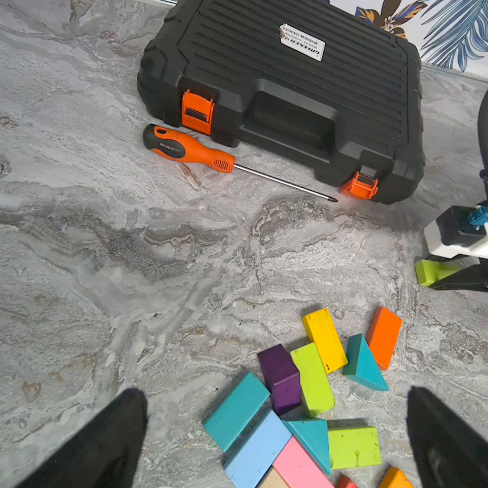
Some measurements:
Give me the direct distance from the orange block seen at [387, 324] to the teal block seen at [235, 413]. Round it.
19 cm.
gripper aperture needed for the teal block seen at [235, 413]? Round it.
3 cm.
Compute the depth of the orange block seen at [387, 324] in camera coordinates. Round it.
35 cm.
